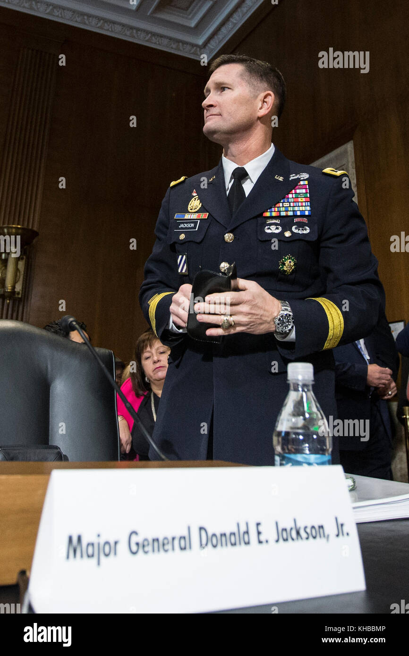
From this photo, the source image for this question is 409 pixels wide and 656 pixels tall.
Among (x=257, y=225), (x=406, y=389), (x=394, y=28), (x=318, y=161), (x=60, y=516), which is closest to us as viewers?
(x=60, y=516)

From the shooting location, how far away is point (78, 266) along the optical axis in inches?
181

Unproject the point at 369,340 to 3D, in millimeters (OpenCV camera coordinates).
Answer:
(724, 53, 2416)

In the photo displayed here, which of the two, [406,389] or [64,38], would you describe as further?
[64,38]

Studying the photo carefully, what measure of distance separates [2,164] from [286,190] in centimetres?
386

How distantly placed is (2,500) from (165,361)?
194 centimetres

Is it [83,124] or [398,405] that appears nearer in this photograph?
[398,405]

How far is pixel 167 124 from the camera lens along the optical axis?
5.17m

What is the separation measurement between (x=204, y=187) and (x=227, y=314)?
0.50 metres

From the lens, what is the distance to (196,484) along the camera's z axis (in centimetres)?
37

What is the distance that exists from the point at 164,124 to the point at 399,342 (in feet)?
13.2

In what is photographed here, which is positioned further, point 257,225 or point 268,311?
point 257,225

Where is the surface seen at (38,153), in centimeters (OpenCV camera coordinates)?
(-136, -143, 453)

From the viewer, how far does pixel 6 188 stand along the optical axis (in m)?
4.40

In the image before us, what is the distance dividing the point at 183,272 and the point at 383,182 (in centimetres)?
232

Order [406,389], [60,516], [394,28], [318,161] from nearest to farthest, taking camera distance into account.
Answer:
1. [60,516]
2. [406,389]
3. [394,28]
4. [318,161]

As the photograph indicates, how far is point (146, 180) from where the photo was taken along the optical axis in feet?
16.4

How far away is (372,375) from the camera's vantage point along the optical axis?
7.26 feet

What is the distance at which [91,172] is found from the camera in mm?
4781

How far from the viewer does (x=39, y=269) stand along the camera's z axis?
443 centimetres

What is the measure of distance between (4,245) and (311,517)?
429cm

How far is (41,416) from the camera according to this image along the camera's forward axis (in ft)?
3.43

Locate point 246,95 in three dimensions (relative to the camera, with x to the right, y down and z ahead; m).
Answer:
(0.09, -0.51, 1.20)
